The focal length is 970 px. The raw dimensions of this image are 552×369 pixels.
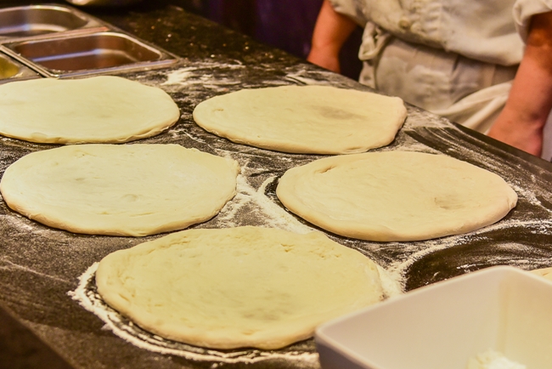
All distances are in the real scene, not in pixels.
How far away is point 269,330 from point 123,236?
461 millimetres

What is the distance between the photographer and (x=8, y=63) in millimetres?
2794

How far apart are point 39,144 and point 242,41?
1.03m

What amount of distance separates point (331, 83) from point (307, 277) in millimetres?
1175

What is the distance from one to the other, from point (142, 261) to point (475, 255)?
592 mm

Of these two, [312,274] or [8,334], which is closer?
[8,334]

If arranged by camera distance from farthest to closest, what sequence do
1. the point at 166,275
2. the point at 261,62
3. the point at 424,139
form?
the point at 261,62 > the point at 424,139 > the point at 166,275

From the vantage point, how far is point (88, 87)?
254cm

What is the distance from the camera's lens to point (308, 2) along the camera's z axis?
4.54 metres

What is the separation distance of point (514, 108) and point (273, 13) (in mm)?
2296

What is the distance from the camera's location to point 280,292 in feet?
5.19

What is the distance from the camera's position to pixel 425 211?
74.7 inches

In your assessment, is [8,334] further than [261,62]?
No

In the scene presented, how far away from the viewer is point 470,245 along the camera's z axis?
1792mm

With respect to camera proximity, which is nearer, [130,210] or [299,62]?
[130,210]

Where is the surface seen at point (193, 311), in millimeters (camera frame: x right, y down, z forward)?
(-129, 197, 1500)

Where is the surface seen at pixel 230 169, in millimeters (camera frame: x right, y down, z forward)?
(-96, -31, 2055)

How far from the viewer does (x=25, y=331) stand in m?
1.10

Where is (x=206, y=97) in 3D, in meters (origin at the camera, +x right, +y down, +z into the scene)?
(-0.18, -0.23, 2.56)

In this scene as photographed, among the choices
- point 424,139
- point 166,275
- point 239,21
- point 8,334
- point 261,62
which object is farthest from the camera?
point 239,21

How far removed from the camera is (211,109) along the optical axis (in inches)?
94.2

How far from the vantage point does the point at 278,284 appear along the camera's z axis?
161 cm

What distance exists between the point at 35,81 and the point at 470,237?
128cm
